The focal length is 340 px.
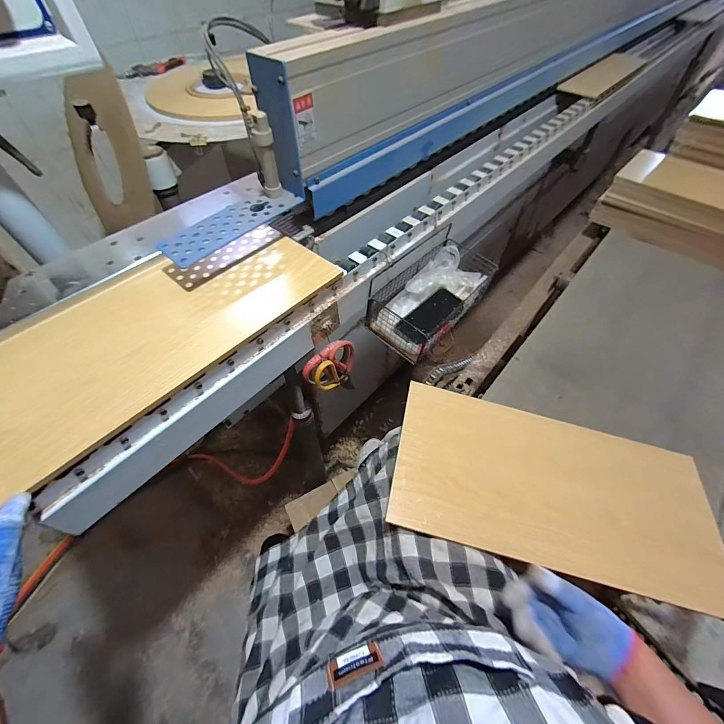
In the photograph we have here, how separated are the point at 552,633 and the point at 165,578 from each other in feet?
3.693

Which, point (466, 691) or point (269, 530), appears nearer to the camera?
point (466, 691)

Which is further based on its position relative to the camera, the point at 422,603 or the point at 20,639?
the point at 20,639

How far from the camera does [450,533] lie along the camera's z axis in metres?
0.464

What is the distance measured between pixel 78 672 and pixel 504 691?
1.301 m

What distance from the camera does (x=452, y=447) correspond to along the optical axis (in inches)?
21.12

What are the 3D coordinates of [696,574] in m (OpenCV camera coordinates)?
(0.482, 0.306, 0.490)

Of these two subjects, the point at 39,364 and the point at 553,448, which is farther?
the point at 553,448

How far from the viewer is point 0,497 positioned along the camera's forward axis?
1.117ft

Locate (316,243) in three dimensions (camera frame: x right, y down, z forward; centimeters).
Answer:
(-8.2, -21.5, 61.8)

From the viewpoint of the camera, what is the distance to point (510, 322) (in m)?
0.897

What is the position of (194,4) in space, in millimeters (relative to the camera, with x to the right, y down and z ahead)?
(-839, -1788, 1700)

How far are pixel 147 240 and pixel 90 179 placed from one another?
2.716 ft

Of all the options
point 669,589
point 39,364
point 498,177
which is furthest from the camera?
point 498,177

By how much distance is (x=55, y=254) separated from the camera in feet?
1.972

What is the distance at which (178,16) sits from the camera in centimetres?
169.4

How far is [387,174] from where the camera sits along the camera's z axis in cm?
70.6

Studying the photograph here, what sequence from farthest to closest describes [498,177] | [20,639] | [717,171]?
1. [717,171]
2. [20,639]
3. [498,177]

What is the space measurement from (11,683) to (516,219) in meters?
2.279

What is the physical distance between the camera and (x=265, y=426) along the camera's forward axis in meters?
1.331

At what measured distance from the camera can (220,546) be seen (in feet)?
3.692

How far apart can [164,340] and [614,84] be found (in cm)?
165.7

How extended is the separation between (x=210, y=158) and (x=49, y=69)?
1.549 feet
